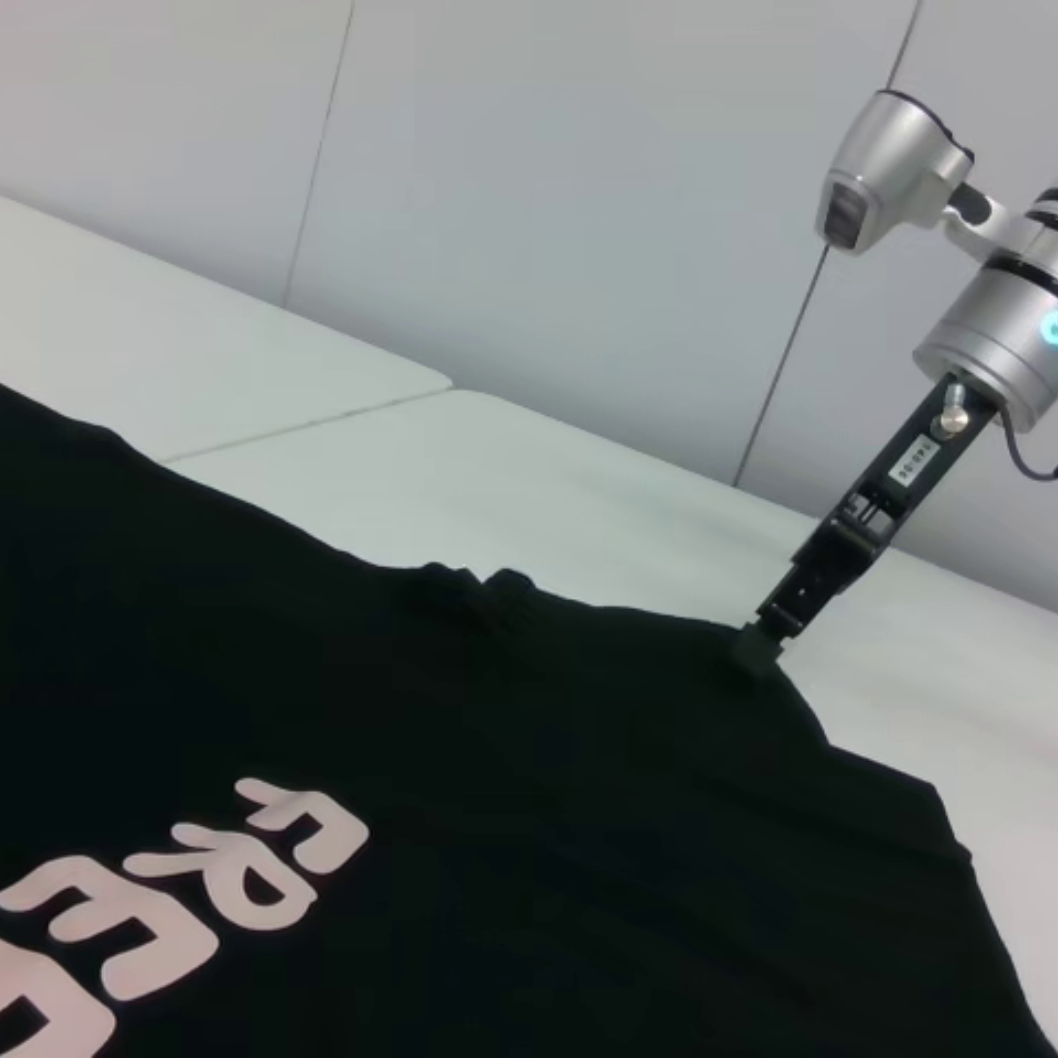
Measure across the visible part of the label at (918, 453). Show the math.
True span ≈ 1.9 cm
Opposite edges: (898, 480), (931, 439)
Span in pixels = √((931 - 898)² + (480 - 439)²) = 53 px
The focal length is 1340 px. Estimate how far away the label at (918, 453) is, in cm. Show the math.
Depth = focal length × true span / span in pixels = 1340 × 1.9 / 53 = 48.0 cm
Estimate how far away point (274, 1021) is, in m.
0.31
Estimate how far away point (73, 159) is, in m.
1.00
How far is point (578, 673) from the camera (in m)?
0.51
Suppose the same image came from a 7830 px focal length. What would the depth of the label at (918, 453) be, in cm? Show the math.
Depth = focal length × true span / span in pixels = 7830 × 1.9 / 53 = 280.7 cm
